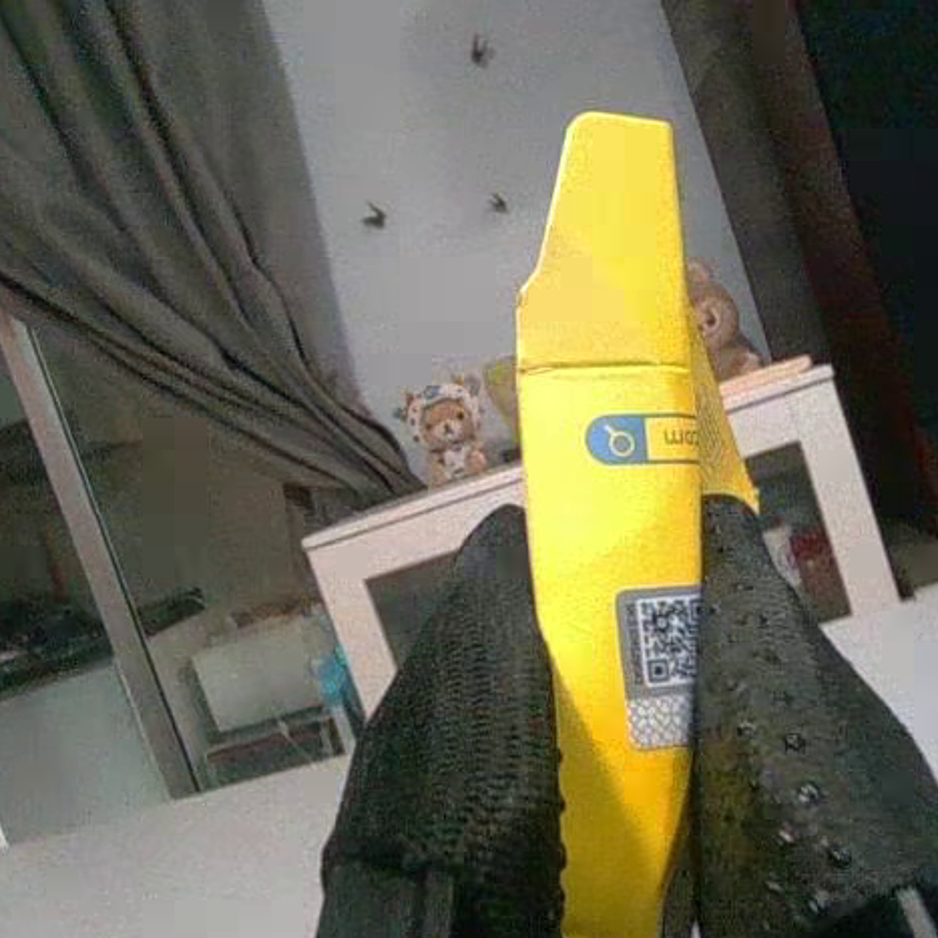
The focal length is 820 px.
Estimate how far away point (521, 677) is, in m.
0.07
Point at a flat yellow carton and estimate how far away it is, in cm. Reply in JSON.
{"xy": [621, 485], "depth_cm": 7.9}
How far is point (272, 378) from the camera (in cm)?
135.4
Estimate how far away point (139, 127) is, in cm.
129.4
